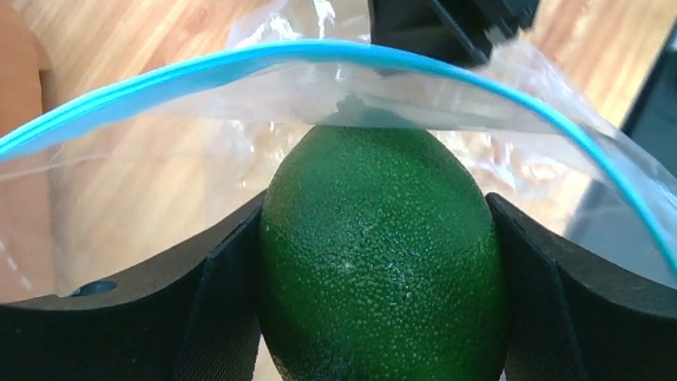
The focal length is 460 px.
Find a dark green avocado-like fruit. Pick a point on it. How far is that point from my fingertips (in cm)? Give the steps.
Where the fingertips would meet: at (381, 207), depth ≈ 14.9 cm
Dark green avocado-like fruit: at (378, 270), depth ≈ 9.4 cm
Ahead = object depth - fingertip depth = 9.4 - 14.9 = -5.5 cm
Right of the fingertips ≈ 0.0 cm
Down from the fingertips ≈ 0.5 cm
Total distance = sqrt(ahead^2 + right^2 + down^2) = sqrt((-5.5)^2 + 0.0^2 + 0.5^2) = 5.5 cm
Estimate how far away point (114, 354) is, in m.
0.057
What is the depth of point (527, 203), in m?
0.281
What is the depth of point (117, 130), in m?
0.269
